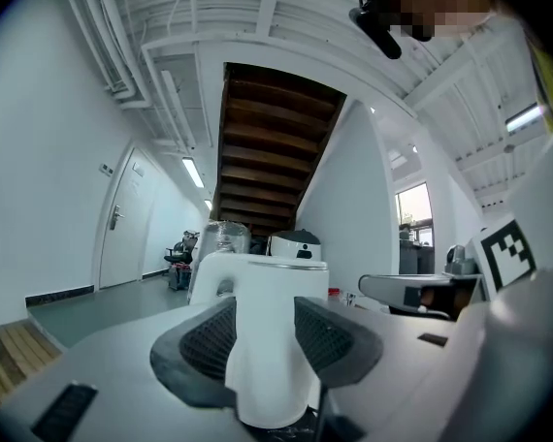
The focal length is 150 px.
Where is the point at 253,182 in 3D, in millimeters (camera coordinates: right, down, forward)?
(-335, -572, 2112)

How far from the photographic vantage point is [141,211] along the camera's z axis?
6.440ft

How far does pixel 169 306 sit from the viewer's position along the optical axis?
58.76 inches

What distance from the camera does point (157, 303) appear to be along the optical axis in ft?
4.783

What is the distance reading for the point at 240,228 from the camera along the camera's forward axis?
1462 millimetres

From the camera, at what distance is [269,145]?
172.4 centimetres

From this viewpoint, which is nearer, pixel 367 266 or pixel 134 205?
pixel 367 266

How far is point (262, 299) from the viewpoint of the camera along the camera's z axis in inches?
6.81

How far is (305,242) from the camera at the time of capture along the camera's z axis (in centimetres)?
148.4

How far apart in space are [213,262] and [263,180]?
191.7 cm

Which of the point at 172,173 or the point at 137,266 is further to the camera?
the point at 172,173

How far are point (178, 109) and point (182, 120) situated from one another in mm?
205

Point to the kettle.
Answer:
(270, 339)

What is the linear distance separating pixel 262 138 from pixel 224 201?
3.865ft

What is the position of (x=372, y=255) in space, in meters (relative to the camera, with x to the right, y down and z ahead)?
(0.750, 0.265, 1.029)

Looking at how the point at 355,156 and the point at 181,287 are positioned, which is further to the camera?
the point at 181,287

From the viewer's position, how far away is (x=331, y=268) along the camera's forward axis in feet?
4.891

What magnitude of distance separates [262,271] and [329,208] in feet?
5.520
